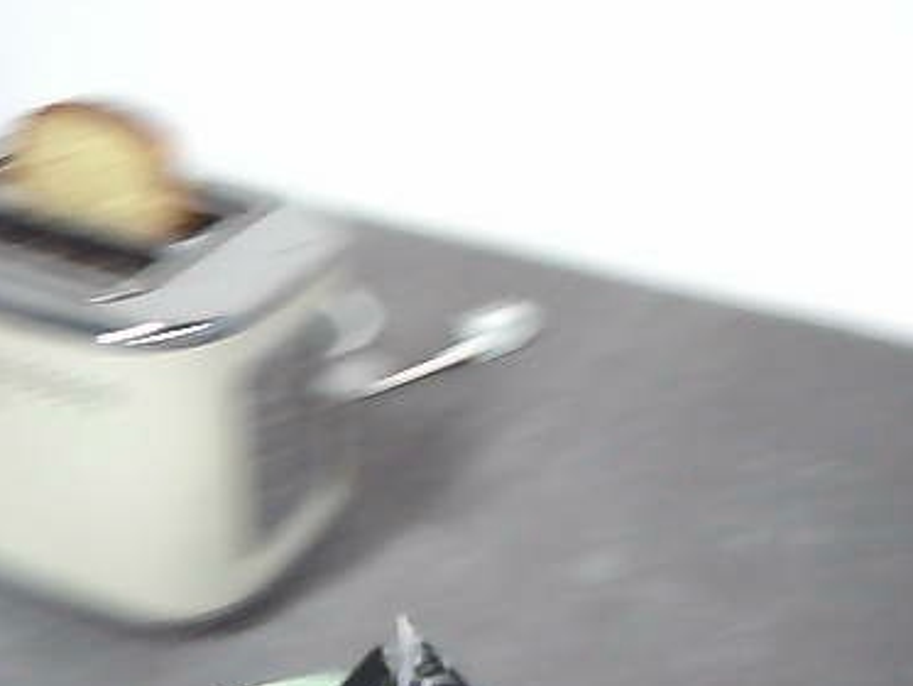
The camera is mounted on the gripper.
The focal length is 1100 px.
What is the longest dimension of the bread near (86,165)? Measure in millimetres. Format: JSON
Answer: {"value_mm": 82}
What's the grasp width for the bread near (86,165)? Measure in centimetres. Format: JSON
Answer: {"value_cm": 5.8}
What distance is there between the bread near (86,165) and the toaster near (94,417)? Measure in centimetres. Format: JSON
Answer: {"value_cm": 12.5}
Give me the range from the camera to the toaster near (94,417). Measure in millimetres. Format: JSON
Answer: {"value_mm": 475}
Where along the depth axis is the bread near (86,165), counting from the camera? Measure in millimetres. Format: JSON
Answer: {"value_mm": 513}
